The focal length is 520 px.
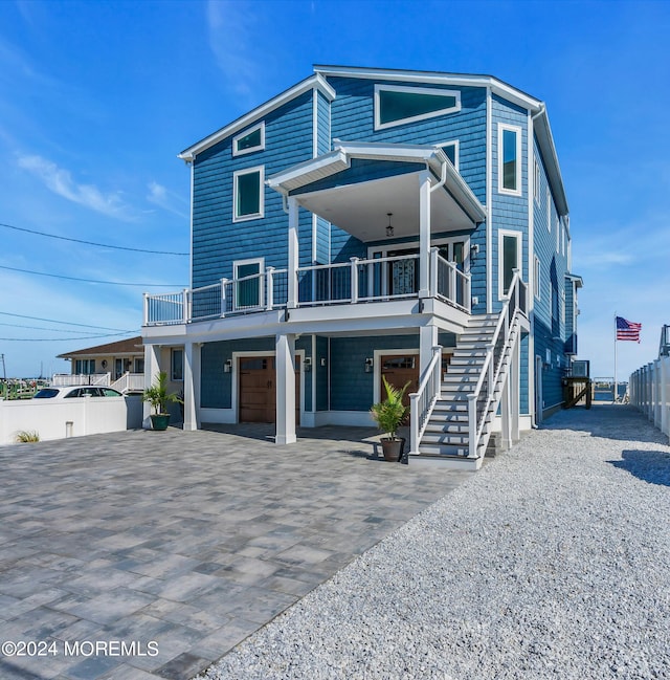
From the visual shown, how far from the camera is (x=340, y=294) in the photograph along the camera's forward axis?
13969 mm

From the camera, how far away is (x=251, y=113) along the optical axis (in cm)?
1655

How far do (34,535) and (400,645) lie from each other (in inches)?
161

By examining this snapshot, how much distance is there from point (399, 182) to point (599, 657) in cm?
936

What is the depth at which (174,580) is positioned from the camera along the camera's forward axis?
161 inches

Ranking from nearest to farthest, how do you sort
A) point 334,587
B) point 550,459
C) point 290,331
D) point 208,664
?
1. point 208,664
2. point 334,587
3. point 550,459
4. point 290,331

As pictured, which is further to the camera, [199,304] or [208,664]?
[199,304]

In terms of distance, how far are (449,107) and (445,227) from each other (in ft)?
11.2

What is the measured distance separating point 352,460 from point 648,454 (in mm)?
5802

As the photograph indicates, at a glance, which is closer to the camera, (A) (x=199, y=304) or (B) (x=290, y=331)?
(B) (x=290, y=331)

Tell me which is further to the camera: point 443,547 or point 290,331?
point 290,331

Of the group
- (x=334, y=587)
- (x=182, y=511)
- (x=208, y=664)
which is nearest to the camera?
(x=208, y=664)

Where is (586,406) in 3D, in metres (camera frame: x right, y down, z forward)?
(11.67, 3.06, 24.30)

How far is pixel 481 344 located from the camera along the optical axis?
11.5m

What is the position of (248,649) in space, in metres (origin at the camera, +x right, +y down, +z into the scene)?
(-0.51, 1.81, 3.08)

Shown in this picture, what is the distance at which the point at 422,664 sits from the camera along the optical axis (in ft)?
9.45

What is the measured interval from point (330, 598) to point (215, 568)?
44.9 inches

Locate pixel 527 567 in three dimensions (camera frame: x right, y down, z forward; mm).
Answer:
(1592, 1882, 4344)

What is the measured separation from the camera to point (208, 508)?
636 centimetres

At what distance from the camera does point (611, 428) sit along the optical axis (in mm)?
15062

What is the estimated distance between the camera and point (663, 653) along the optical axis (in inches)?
117

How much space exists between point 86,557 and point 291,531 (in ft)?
6.24

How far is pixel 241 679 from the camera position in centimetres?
277
